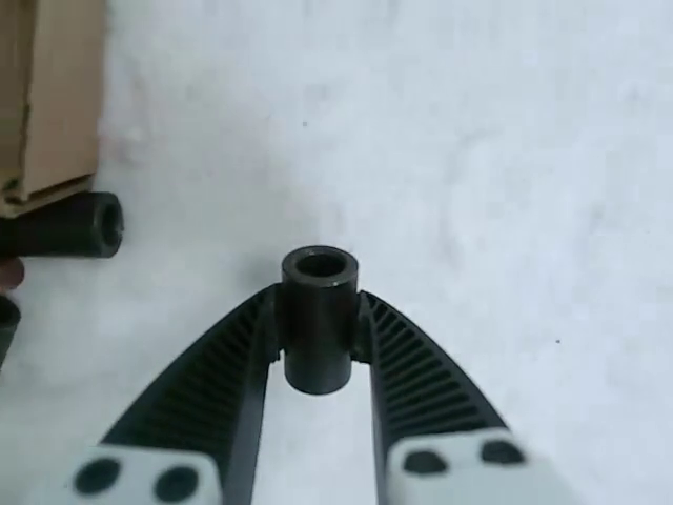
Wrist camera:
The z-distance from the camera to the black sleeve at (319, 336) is 12.1 cm.
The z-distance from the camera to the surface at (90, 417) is 16.0 cm.
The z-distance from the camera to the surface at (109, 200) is 13.6 cm.
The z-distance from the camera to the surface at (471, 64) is 13.3 cm.
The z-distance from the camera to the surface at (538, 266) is 14.7 cm.
